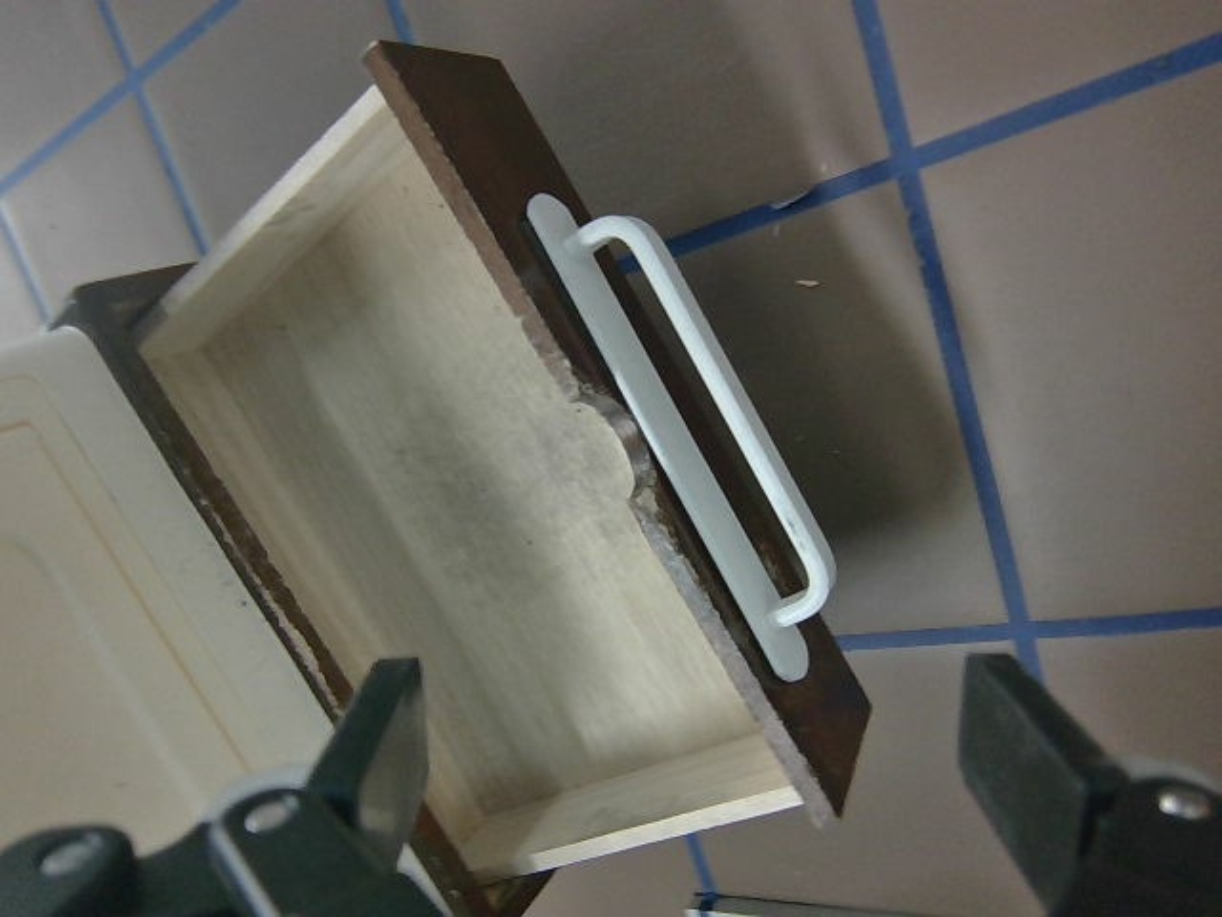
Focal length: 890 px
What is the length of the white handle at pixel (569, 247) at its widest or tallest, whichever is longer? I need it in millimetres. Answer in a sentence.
A ruler laid along the white handle at pixel (569, 247) would read about 163 millimetres.
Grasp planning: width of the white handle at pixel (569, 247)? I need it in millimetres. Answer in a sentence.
Side to side, the width of the white handle at pixel (569, 247) is about 38 millimetres.
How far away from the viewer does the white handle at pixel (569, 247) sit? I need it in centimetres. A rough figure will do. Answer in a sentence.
From the viewpoint of this photo, the white handle at pixel (569, 247) is 33 centimetres away.
